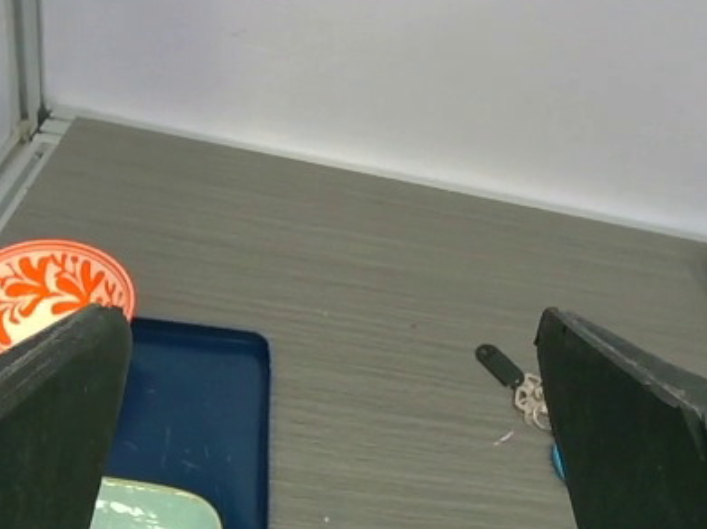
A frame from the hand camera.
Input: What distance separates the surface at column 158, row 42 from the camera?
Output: The z-distance from the camera to the surface at column 158, row 42 is 72.0 cm.
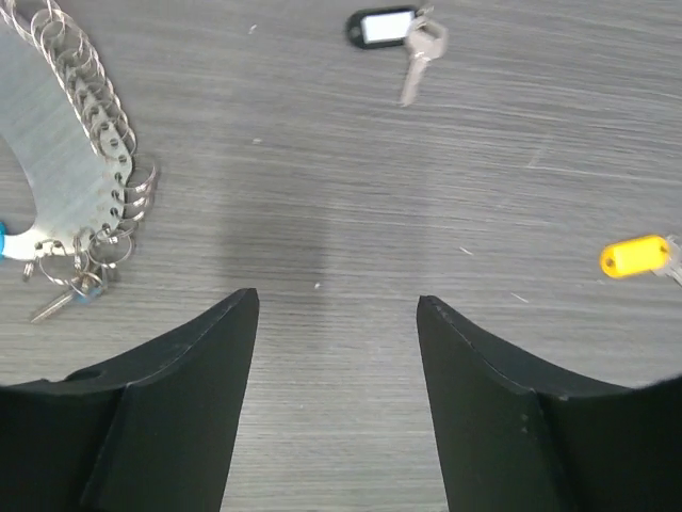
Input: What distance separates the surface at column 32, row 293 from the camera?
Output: The z-distance from the camera to the surface at column 32, row 293 is 22.4 cm.
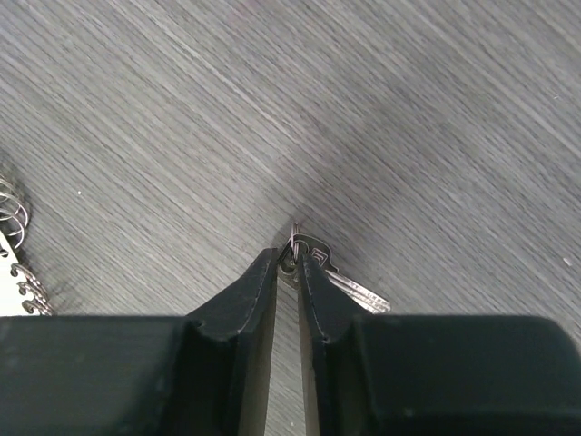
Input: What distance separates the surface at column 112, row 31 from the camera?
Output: The z-distance from the camera to the surface at column 112, row 31 is 14.5 cm.
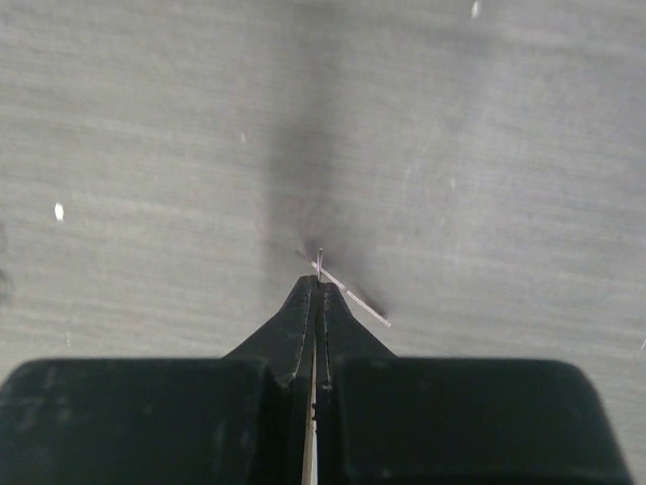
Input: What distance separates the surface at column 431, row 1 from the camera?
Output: The z-distance from the camera to the surface at column 431, row 1 is 13.8 cm.
